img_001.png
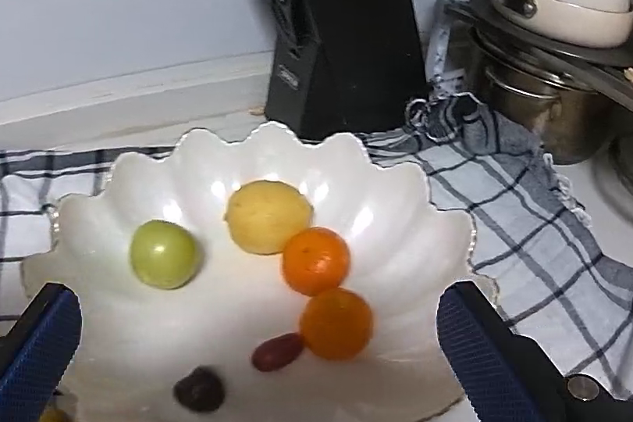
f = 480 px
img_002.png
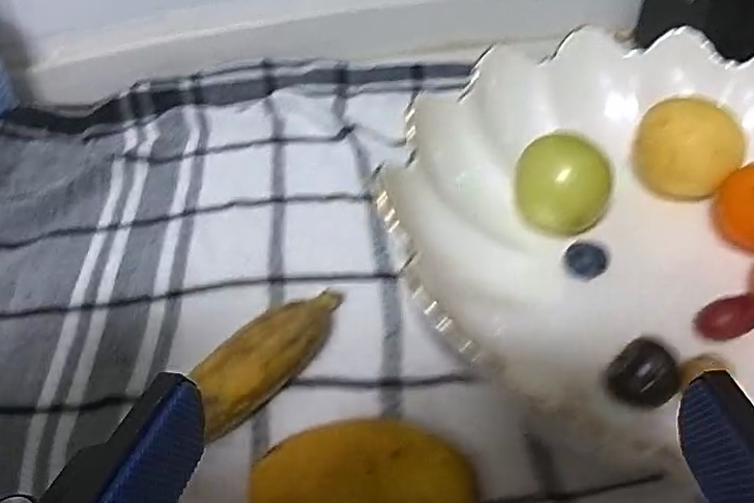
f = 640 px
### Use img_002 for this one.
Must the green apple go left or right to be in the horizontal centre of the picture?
left

